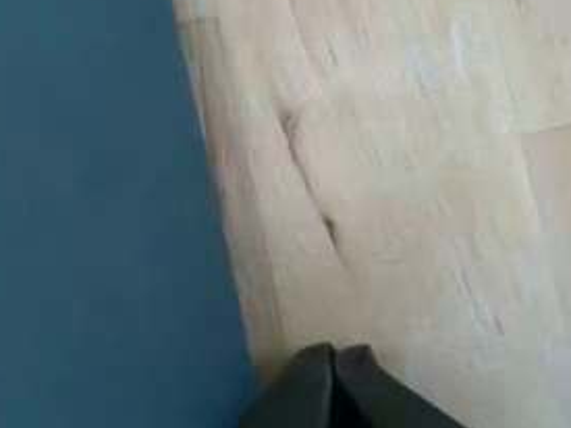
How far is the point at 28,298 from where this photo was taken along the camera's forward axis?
10.9 cm

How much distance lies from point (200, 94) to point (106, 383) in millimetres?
49

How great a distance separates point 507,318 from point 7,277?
80 mm

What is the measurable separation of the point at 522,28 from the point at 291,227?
4.7 cm

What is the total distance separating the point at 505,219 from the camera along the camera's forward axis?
0.105 meters

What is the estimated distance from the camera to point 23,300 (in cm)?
10.9

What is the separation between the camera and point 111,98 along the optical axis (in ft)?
0.369

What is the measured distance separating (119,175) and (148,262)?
0.050 feet

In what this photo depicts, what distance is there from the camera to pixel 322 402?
8.3 centimetres

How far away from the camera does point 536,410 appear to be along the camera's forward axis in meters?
0.101

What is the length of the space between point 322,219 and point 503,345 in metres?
0.034

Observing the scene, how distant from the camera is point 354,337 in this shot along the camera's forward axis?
0.104 metres

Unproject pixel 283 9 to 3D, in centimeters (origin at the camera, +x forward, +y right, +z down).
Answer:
(11.1, 0.0, -3.2)

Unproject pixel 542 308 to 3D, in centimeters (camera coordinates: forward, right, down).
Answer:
(10.3, 3.9, 1.4)

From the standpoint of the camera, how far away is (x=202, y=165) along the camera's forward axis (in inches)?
4.33

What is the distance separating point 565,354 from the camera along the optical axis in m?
0.101

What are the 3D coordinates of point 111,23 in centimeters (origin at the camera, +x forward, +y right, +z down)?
(11.4, -2.9, -3.1)

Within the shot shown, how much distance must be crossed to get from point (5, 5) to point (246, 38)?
0.137 ft
